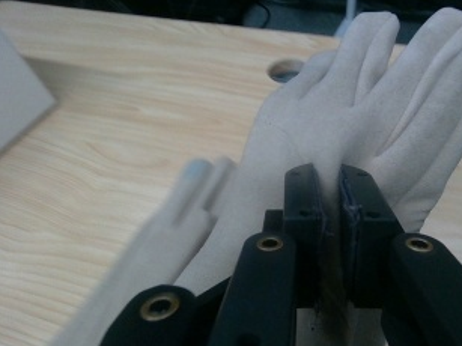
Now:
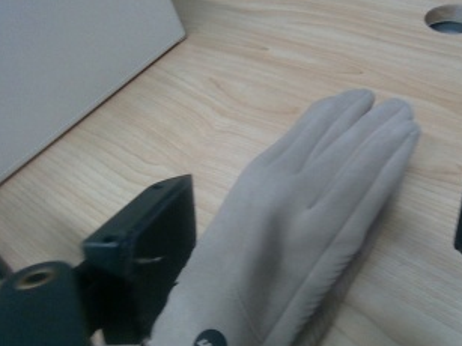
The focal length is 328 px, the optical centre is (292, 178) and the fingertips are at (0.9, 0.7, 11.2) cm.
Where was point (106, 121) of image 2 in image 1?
out of view
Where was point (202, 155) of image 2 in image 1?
[84, 215]
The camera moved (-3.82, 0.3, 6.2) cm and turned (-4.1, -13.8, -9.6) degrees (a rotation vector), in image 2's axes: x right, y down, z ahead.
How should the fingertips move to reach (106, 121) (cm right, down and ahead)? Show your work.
Same point in image 1: out of view, so can't triangulate
Depth by eye ≈ 28.5 cm
Right of the camera ≈ -16.4 cm
Down from the camera ≈ -5.0 cm
Offset = (right, down, depth) − fingertips = (-16.4, -5.0, 28.5) − (0.9, 0.7, 11.2) = (-17.3, -5.7, 17.3) cm
If I closed now, would that point be between the fingertips? no
